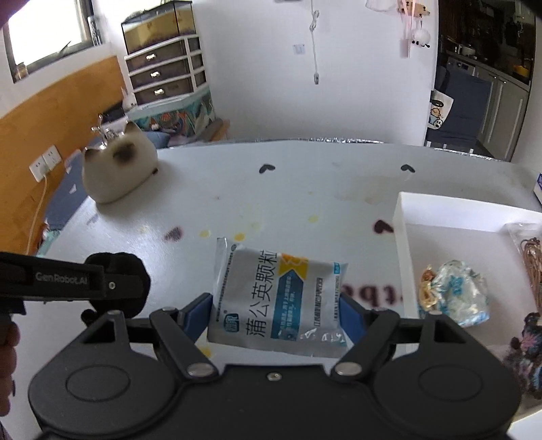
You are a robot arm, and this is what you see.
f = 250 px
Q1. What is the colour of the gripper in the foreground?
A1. Black

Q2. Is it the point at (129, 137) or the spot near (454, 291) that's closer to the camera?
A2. the spot near (454, 291)

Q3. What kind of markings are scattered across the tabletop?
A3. Dark, irregular spots

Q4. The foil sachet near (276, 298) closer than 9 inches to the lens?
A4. yes

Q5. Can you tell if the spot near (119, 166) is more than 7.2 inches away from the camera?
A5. yes

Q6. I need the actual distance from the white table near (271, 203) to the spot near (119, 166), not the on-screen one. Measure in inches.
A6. 11.8 inches

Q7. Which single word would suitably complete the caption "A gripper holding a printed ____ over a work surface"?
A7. Package

